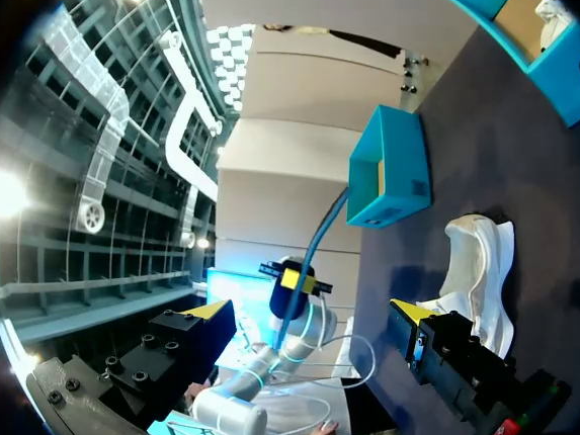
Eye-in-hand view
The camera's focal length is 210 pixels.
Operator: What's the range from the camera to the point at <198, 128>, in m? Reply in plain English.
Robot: Roughly 6.59 m from the viewpoint.
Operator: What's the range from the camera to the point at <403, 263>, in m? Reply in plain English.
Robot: Roughly 0.57 m from the viewpoint.
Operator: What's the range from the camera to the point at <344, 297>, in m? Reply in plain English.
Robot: Roughly 2.05 m from the viewpoint.
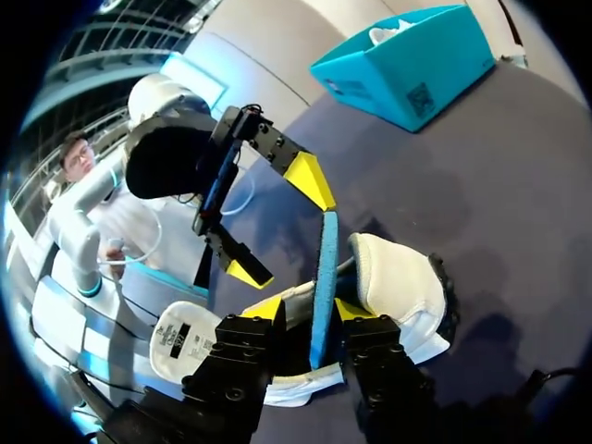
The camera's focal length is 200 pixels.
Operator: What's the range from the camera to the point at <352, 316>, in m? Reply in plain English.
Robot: Roughly 0.09 m from the viewpoint.
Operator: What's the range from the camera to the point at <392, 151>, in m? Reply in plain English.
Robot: Roughly 0.26 m from the viewpoint.
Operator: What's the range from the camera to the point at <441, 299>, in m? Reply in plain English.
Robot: Roughly 0.09 m from the viewpoint.
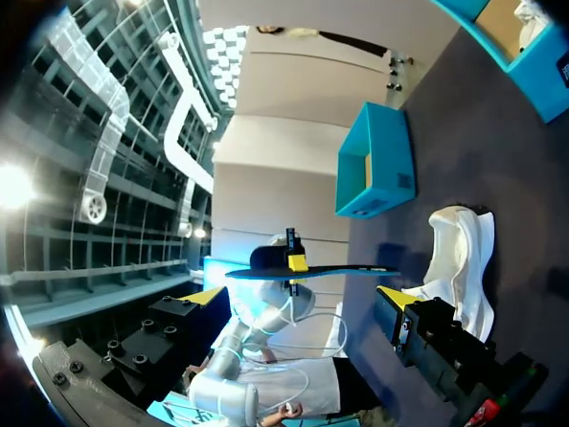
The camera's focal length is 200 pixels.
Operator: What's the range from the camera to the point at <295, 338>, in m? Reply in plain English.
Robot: Roughly 2.00 m from the viewpoint.
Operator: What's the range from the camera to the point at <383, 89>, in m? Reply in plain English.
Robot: Roughly 1.90 m from the viewpoint.
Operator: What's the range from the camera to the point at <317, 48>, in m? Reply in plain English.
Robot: Roughly 1.73 m from the viewpoint.
